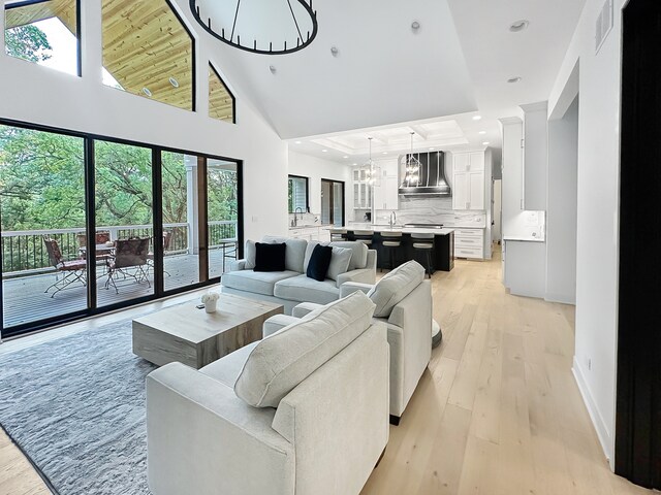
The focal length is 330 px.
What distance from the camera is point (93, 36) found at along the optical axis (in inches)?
156

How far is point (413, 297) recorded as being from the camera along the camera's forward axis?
225 cm

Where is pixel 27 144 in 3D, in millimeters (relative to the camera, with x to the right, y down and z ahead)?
(-3242, -1099, 3564)

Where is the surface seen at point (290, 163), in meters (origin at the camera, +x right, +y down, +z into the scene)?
(-1.05, -2.23, 8.82)

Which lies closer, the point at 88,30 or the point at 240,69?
the point at 88,30

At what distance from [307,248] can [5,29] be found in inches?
150

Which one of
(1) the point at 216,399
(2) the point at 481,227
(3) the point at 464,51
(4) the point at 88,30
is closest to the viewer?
(1) the point at 216,399

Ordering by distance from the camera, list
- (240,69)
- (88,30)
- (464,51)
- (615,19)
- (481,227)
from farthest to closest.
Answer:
(481,227), (240,69), (88,30), (464,51), (615,19)

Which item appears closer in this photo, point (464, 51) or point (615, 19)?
point (615, 19)

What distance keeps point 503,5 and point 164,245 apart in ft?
16.0

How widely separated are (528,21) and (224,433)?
11.5 ft

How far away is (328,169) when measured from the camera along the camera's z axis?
10336mm

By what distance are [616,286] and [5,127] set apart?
5.21 m

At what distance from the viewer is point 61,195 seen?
386 cm

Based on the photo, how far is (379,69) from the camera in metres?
4.92

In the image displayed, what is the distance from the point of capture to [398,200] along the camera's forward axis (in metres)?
9.88

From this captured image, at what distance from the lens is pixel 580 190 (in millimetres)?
2520

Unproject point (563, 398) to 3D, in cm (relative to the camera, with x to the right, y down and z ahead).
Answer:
(162, 105, 232)

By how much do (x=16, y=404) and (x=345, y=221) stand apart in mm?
9594

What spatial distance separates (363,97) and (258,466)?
556cm

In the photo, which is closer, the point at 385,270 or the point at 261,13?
the point at 261,13

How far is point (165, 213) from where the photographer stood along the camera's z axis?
16.4ft

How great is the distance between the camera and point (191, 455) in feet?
4.04
